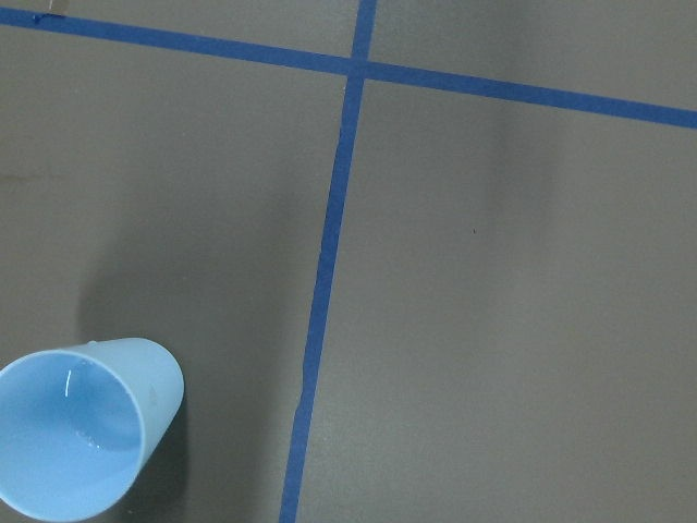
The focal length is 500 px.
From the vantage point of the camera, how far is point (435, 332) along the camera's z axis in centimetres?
30.7

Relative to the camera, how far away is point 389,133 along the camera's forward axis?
302 millimetres

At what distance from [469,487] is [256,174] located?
0.232 meters

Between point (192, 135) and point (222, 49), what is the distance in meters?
0.054

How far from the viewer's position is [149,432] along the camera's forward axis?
0.230 m

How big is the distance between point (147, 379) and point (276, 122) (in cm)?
16.1

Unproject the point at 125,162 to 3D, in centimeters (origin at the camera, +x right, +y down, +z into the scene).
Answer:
(-13.4, -5.8, 30.2)

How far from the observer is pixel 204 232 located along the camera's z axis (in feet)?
0.998

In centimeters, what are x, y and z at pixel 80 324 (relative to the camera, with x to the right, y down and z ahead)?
(-16.4, 3.9, 30.6)

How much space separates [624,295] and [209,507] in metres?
0.286

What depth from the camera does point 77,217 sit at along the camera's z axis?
0.996ft

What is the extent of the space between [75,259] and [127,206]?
46 millimetres

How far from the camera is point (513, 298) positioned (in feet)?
1.005

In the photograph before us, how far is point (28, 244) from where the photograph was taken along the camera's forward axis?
0.304 meters

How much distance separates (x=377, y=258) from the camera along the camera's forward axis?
30.5 cm

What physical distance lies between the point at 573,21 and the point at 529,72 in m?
0.040

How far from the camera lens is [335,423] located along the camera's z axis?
1.012 feet

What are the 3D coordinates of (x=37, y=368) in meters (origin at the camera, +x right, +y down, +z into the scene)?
(-0.149, 0.052, 0.240)
